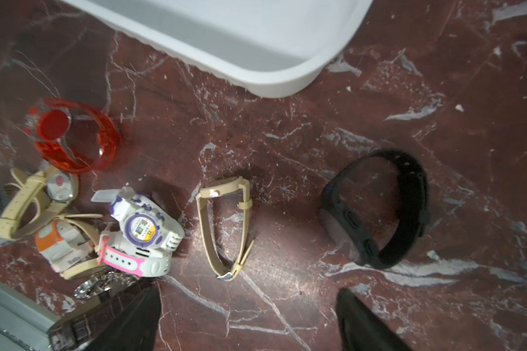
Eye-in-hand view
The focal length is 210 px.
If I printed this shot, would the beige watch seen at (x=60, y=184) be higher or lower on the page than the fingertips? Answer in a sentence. In the shot, the beige watch seen at (x=60, y=184) appears higher than the fingertips.
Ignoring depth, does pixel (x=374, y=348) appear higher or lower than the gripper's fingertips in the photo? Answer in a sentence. In the photo, pixel (x=374, y=348) appears lower than the gripper's fingertips.
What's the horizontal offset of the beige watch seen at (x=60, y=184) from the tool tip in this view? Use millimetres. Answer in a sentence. Relative to the jaws, the side-to-side position of the beige watch seen at (x=60, y=184) is 190 mm left.
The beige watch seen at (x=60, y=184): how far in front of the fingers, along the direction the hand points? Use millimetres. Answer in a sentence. The forward distance from the fingertips along the gripper's pointing direction to the beige watch seen at (x=60, y=184) is 128 mm.
